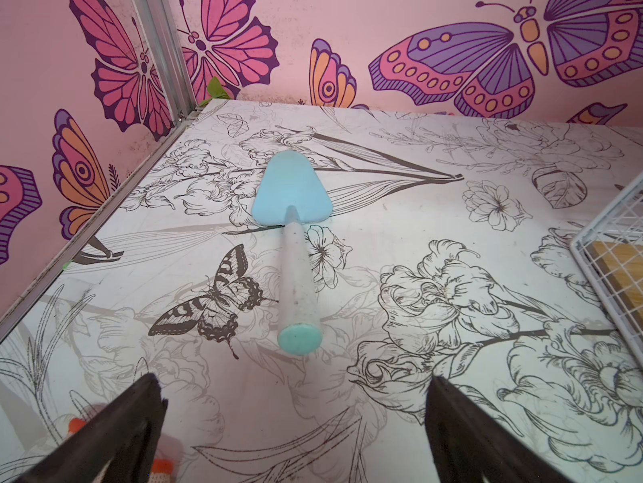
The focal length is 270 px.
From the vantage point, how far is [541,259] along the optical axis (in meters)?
0.23

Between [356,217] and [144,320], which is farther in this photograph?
[356,217]

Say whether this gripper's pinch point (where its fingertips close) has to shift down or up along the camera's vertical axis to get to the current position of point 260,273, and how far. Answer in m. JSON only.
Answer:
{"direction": "up", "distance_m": 0.025}

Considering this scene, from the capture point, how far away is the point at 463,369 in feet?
0.58

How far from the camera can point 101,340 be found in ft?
0.56

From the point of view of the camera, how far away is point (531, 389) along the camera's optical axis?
0.563ft

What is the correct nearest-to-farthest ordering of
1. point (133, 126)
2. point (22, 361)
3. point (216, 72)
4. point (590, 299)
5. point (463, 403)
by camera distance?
point (463, 403) → point (22, 361) → point (590, 299) → point (133, 126) → point (216, 72)

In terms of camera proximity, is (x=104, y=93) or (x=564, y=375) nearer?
(x=564, y=375)

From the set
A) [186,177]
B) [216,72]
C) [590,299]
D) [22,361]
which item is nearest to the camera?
[22,361]

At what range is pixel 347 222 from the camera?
0.819 ft

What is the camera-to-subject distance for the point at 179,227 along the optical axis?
0.779 ft

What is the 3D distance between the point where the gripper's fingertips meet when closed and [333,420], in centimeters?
7.5

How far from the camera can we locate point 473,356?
18.1cm

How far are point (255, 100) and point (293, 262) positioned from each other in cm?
32.7

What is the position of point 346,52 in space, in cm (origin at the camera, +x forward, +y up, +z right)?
(35.6, 23.3, 3.1)

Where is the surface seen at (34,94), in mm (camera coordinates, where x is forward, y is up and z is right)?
(232, 133, -278)

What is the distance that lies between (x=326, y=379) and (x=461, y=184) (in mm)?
227

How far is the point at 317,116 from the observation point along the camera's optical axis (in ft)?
1.21

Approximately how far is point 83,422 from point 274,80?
1.340ft

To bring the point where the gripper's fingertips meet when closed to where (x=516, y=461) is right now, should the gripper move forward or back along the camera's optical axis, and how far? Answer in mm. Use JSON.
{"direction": "back", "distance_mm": 31}

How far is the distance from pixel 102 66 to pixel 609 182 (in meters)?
0.56

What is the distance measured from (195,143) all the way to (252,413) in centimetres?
29.5

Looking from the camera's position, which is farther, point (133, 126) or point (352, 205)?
point (133, 126)

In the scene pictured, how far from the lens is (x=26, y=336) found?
0.17 metres

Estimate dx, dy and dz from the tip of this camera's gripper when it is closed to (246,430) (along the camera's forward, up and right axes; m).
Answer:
(0.052, -0.048, -0.032)

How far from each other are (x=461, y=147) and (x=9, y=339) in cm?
44.3

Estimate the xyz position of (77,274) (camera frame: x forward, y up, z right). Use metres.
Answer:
(0.202, -0.025, -0.199)
